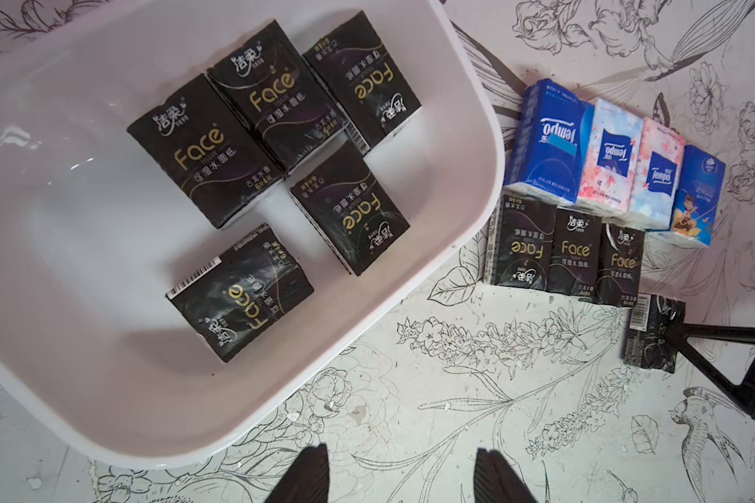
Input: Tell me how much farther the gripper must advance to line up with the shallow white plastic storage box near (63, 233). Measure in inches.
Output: 4.4 inches ahead.
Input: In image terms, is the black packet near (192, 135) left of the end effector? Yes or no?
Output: Yes.
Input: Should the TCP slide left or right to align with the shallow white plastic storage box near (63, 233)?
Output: Left!
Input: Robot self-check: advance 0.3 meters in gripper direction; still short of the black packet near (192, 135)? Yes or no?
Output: No.
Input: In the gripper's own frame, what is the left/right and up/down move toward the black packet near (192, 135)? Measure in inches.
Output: Go 4.3 inches left and 2.5 inches up.
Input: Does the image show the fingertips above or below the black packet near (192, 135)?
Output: In the image, the fingertips are below the black packet near (192, 135).
